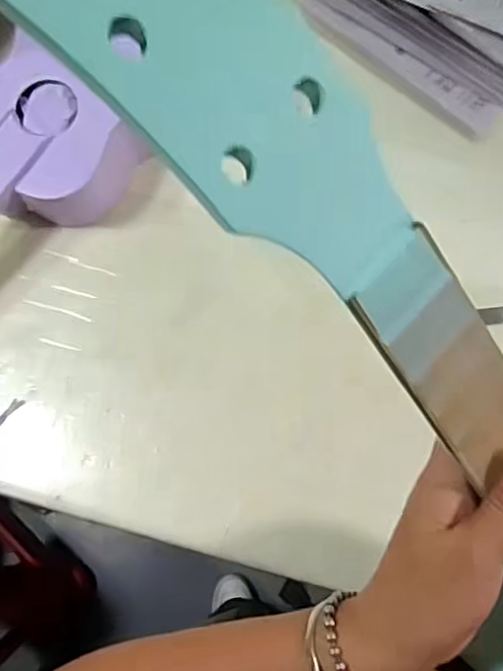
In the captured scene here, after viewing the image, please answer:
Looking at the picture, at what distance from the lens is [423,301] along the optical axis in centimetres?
20.1

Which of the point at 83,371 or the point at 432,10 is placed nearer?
the point at 83,371

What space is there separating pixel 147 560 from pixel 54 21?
4.132 feet

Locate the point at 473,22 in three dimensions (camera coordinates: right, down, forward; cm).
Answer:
(24.9, -34.4, 70.3)

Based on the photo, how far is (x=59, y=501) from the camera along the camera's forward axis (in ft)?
1.897

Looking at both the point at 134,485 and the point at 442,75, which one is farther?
the point at 442,75

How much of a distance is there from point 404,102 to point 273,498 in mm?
459

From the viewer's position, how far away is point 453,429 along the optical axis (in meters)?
0.224

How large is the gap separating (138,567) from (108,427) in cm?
79.4

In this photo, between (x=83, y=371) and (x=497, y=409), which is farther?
(x=83, y=371)

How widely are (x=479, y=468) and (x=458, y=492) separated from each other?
17 millimetres

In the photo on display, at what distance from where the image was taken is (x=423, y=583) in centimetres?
23.5

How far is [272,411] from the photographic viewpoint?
0.583 m

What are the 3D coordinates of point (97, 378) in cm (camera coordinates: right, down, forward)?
(-14.8, 4.6, 61.8)

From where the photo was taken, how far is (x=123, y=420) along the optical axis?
604mm

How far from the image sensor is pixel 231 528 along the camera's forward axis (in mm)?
559

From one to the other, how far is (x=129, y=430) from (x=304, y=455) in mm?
171

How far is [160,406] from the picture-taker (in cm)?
60.4

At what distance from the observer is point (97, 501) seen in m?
0.581

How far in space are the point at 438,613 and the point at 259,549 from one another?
34.6 centimetres

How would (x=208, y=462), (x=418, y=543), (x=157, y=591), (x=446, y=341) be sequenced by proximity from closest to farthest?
(x=446, y=341), (x=418, y=543), (x=208, y=462), (x=157, y=591)

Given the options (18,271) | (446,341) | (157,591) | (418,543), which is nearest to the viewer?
(446,341)

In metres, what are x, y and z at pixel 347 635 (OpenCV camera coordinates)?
(0.041, 0.129, 0.247)
